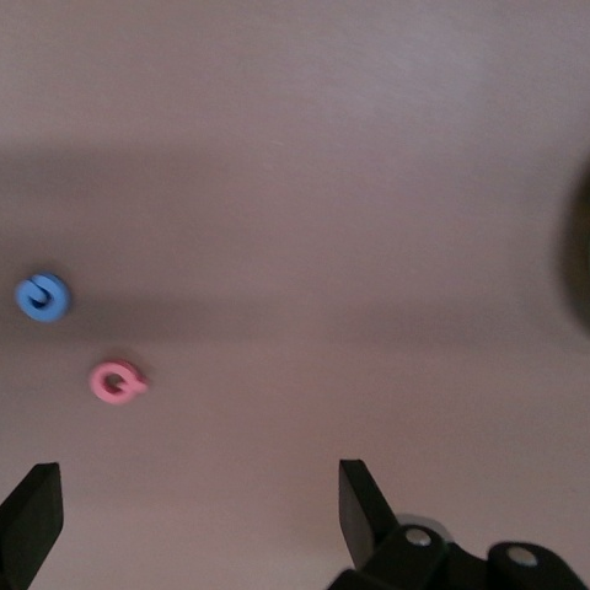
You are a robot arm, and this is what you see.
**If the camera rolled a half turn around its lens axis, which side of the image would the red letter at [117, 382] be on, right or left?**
right

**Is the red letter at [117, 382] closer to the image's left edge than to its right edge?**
yes

